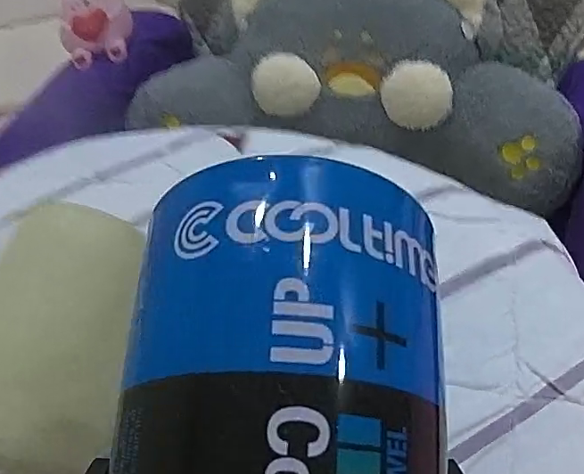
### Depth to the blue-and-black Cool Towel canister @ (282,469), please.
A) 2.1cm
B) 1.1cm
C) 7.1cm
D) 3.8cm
C

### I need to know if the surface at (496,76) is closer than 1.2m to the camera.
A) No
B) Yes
B

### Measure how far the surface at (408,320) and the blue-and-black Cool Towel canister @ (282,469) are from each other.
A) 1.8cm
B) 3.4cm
B

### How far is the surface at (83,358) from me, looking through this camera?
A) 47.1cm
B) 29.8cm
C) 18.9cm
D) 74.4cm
C

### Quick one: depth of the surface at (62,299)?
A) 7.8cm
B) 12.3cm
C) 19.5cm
C

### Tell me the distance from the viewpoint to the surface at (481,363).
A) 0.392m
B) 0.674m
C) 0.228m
C

